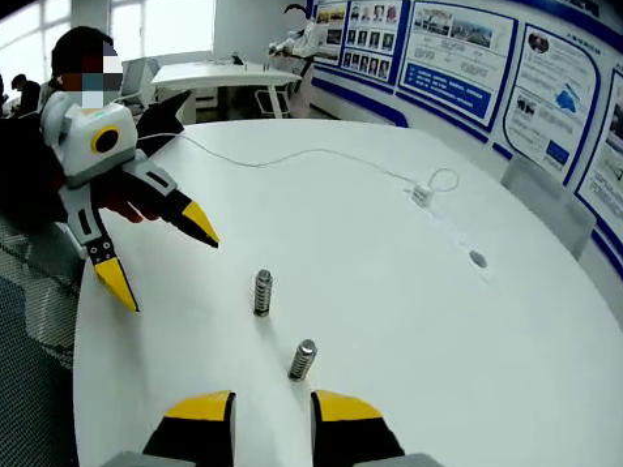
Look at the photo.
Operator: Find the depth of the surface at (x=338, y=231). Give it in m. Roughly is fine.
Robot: around 0.41 meters
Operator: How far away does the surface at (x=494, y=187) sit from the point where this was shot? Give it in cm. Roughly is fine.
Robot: around 79 centimeters
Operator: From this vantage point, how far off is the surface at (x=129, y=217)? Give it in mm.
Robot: around 262 millimeters
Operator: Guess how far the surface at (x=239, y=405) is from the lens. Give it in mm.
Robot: around 194 millimeters
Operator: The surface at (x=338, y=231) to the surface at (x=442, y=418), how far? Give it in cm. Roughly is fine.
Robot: around 29 centimeters
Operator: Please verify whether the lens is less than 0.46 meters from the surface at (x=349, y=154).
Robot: nope
